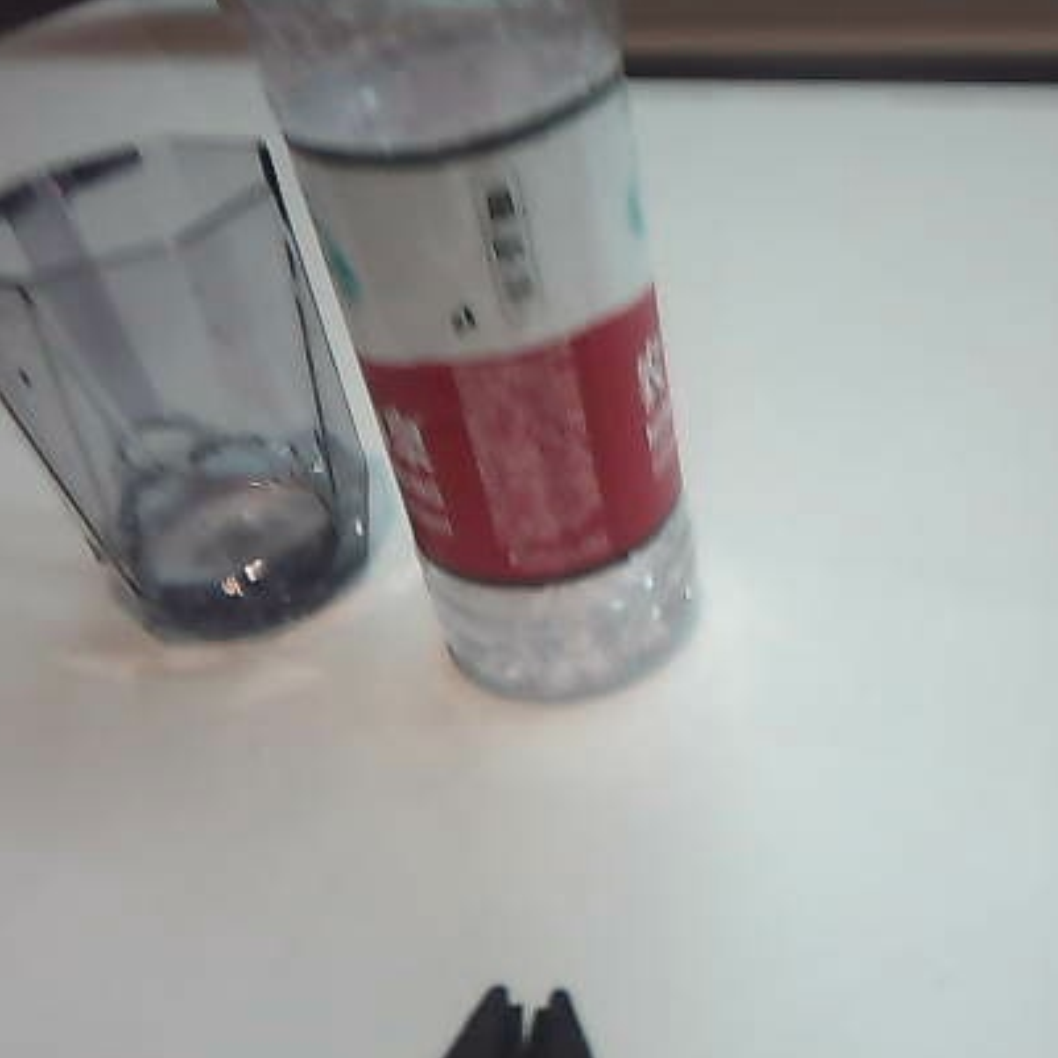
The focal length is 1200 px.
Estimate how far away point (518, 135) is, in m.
0.20
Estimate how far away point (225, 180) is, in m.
0.28
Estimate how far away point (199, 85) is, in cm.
73.8
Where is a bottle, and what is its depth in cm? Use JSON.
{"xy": [444, 77], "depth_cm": 18.9}
